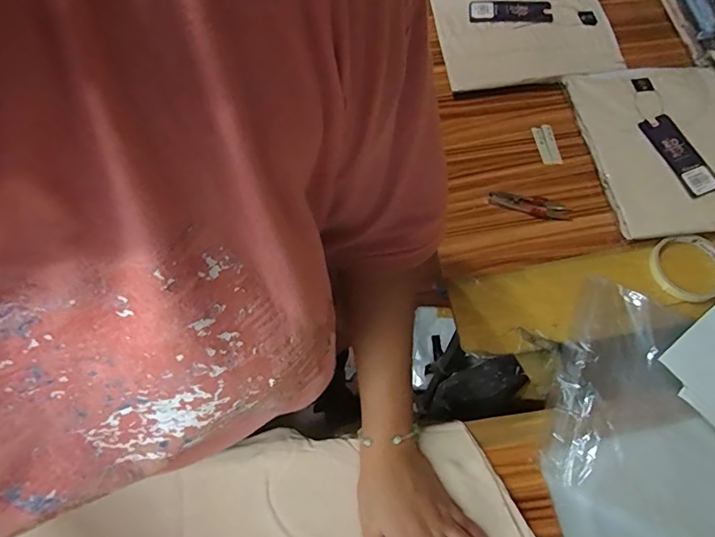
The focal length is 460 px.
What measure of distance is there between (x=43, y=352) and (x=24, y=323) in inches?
0.68

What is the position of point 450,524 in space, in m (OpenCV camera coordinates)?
(0.082, 0.225, 0.403)

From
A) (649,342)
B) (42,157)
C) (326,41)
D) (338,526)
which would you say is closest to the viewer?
(42,157)

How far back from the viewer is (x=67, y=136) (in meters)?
0.139

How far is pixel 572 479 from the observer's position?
1.364 ft

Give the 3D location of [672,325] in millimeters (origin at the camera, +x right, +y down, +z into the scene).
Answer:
(347, 63, 490)

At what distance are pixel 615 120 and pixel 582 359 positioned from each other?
328 millimetres

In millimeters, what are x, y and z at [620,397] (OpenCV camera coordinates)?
(265, 130, 452)

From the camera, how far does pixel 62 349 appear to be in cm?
19.7

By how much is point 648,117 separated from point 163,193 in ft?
2.077

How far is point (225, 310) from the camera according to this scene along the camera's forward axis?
0.204m

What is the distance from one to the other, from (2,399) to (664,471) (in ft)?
1.669

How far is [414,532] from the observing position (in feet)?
1.275

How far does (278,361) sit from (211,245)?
0.261 feet

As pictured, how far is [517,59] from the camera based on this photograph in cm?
65.5

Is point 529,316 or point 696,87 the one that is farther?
point 696,87

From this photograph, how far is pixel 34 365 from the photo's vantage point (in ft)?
0.647

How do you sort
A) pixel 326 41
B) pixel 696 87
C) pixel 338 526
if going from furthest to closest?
pixel 696 87, pixel 338 526, pixel 326 41

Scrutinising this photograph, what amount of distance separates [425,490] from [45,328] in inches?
13.37

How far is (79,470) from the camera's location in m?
0.233

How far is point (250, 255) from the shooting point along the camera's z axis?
7.77 inches

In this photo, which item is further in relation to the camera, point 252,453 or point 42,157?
point 252,453
